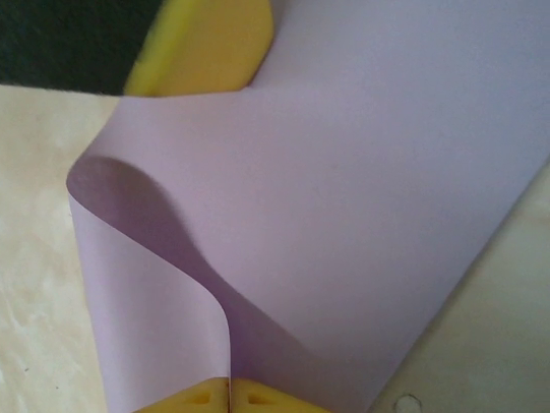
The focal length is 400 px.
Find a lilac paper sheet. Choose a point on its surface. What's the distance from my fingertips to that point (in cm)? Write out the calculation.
Where the fingertips would meet: pixel (227, 399), depth: about 9.3 cm
Lilac paper sheet: pixel (318, 203), depth: about 8.7 cm
Ahead = object depth - fingertip depth = 8.7 - 9.3 = -0.6 cm
Right of the fingertips: about 2.0 cm
Down from the fingertips: about -4.5 cm
Straight-line distance = sqrt(ahead^2 + right^2 + down^2) = sqrt((-0.6)^2 + 2.0^2 + (-4.5)^2) = 5.0 cm
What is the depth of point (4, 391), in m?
0.15
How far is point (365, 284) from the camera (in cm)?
8.3
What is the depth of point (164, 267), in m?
0.11
